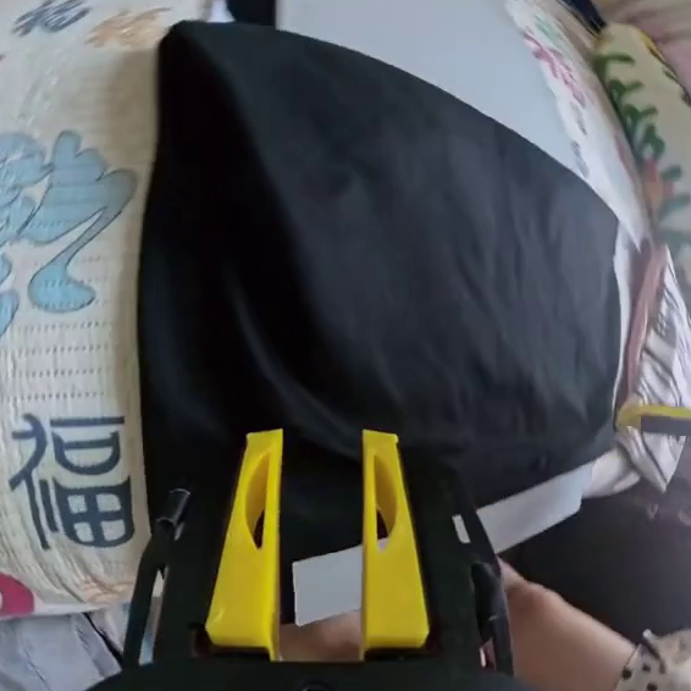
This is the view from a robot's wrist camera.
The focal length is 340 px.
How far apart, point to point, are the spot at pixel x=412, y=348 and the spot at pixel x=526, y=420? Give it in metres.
Close to 0.186m.
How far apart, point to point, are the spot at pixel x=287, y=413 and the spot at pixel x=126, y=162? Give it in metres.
Close to 0.236m.
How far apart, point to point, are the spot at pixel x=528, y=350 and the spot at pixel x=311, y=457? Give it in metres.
Close to 0.284m.
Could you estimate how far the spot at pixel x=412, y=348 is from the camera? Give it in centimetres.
Maybe 29.1cm.
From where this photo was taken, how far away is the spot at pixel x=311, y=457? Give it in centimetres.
It's about 24.4cm away.
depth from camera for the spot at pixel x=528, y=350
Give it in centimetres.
Approximately 37.4cm.
